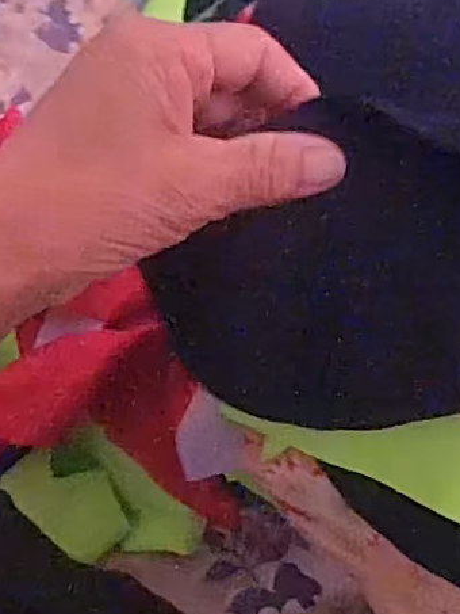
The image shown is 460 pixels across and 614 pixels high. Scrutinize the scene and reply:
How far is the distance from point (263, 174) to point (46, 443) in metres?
0.350

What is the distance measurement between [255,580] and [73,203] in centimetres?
41.1

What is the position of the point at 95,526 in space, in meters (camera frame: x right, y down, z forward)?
(-0.094, 0.156, 0.533)

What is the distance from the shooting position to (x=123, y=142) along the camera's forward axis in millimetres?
216

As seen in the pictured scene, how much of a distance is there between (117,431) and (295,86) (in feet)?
1.161

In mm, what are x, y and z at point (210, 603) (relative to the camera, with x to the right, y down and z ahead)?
(-13, 216, 543)

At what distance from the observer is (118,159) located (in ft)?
0.706

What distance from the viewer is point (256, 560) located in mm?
550

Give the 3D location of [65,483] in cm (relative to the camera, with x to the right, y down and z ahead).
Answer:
(-11.4, 12.4, 53.1)

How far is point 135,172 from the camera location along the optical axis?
0.215 metres

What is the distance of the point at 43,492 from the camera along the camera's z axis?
521 mm

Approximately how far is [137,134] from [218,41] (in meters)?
0.043

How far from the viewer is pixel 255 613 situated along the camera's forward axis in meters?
0.542

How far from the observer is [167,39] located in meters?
0.222

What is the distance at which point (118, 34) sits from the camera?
0.225 meters

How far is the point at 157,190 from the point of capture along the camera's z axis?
0.711 ft
